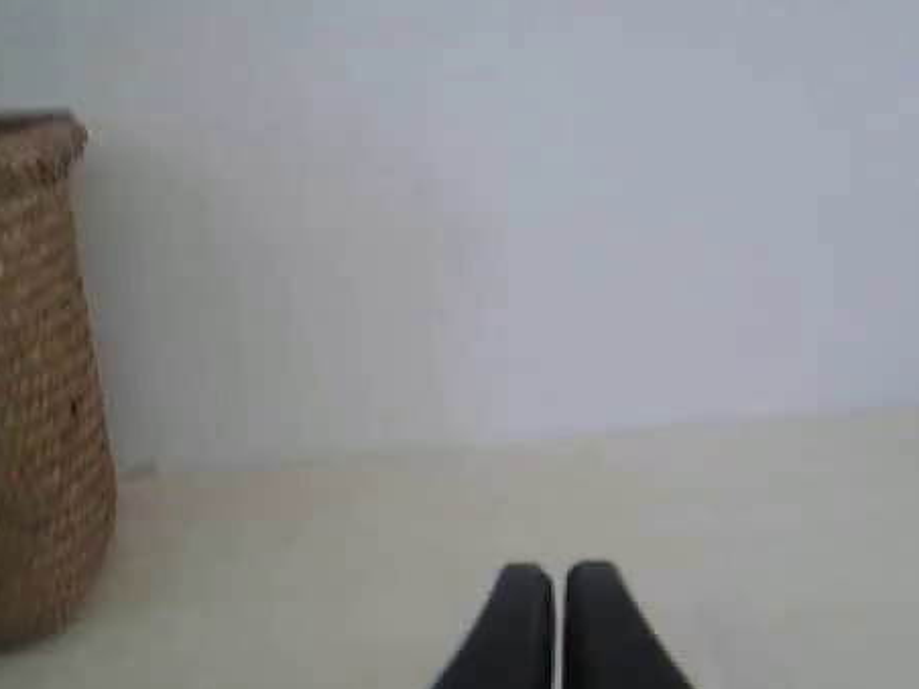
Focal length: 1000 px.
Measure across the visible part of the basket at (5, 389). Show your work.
True span ≈ 29.5 cm
Edge pixels: (20, 112), (20, 645)
Span in the image = 645 - 112 = 533 px
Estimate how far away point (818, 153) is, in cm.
64.4
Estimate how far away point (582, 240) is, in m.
0.65
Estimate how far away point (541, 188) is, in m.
0.64
